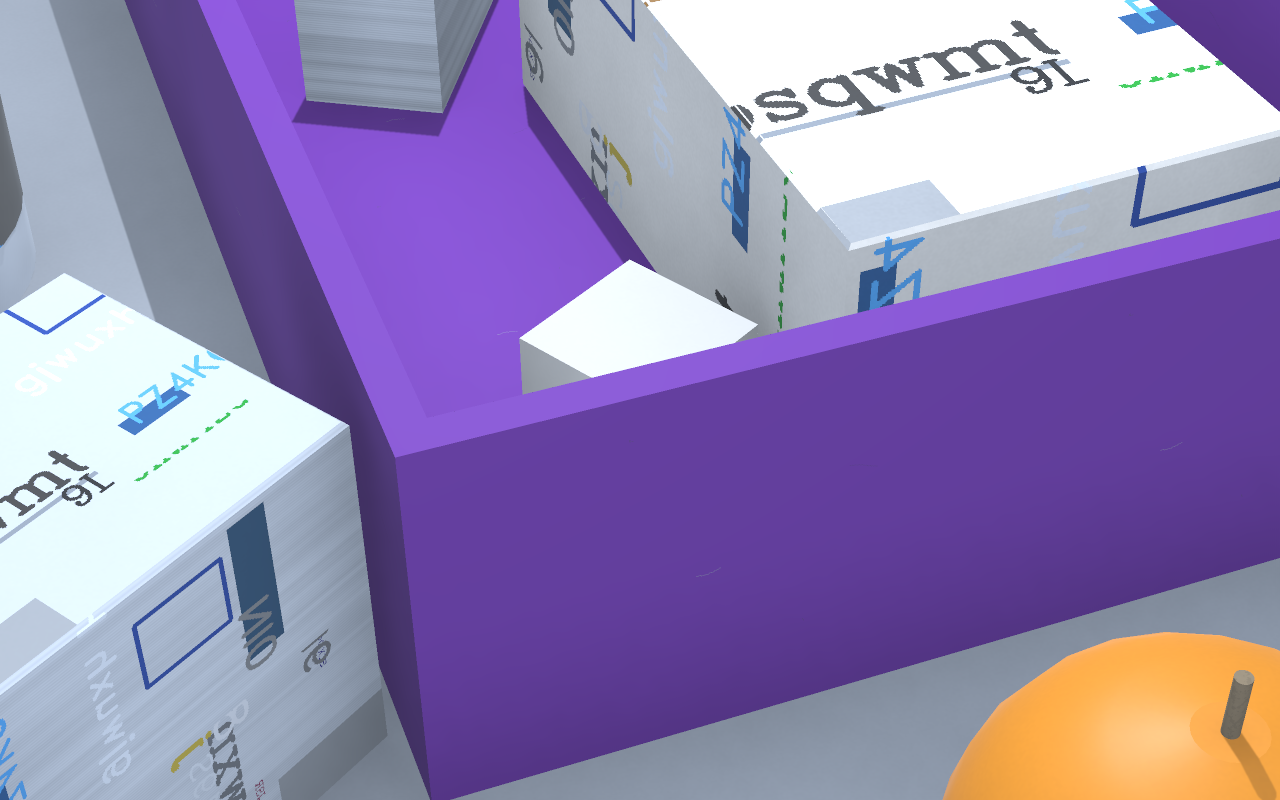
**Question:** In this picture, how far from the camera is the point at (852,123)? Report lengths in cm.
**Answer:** 38.6 cm

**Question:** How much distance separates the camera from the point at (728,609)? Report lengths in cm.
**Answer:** 35.0 cm

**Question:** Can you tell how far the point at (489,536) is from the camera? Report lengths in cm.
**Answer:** 32.1 cm

